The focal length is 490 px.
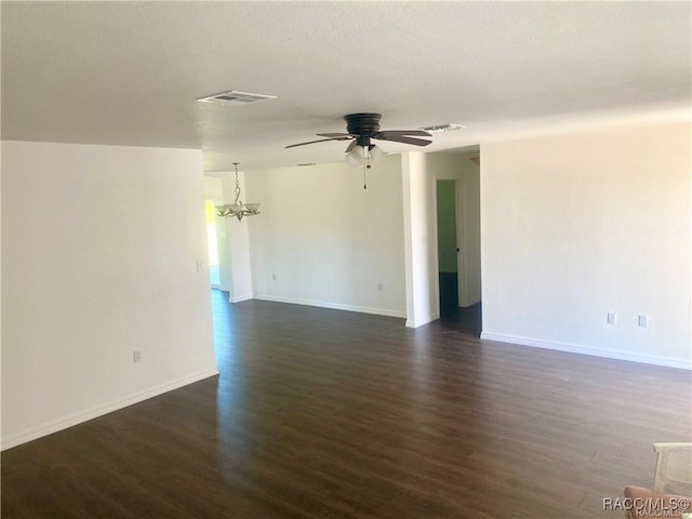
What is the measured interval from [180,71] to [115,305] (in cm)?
297

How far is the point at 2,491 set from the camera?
3195 mm

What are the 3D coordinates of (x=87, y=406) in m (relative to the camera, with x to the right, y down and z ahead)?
(-2.21, 1.25, 4.22)

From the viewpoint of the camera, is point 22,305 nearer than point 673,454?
No

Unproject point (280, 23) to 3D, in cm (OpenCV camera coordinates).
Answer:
(-21, -75, 156)

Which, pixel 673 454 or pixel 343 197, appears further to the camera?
pixel 343 197

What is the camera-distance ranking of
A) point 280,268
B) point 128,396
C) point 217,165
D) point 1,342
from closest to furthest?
point 1,342 → point 128,396 → point 217,165 → point 280,268

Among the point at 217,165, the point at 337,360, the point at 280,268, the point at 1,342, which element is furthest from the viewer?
the point at 280,268

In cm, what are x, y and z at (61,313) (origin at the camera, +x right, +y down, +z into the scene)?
(-233, 44, 404)

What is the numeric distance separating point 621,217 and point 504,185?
1254mm

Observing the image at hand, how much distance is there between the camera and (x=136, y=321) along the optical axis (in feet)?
15.0

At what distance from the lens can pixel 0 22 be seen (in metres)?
1.45

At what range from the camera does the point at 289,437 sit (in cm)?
372

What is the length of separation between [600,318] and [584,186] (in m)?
1.39

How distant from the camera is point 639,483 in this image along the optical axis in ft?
9.68

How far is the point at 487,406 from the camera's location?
412 cm

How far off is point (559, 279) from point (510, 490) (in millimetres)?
3003

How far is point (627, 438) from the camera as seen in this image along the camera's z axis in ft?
11.5

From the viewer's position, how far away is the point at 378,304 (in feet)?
25.0

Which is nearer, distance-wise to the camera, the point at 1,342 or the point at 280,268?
the point at 1,342

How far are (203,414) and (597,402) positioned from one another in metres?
3.30

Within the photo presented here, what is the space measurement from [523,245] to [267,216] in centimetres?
483

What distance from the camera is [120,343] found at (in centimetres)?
445
